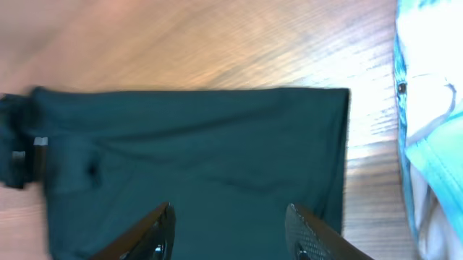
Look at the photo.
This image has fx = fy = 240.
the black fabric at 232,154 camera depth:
293 millimetres
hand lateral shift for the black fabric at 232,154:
right: 3 millimetres
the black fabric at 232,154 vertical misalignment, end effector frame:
down: 79 millimetres
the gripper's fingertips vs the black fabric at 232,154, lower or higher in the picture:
lower
